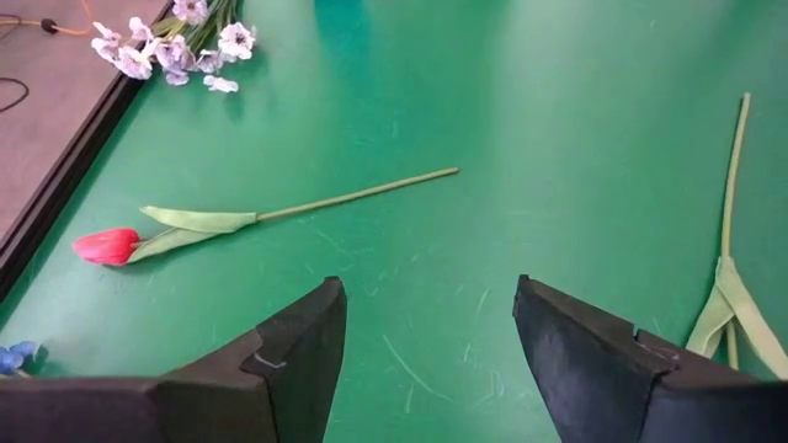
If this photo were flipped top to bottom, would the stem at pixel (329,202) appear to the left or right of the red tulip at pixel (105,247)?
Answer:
Right
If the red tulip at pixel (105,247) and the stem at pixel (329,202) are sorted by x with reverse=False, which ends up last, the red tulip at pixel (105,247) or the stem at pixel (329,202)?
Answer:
The stem
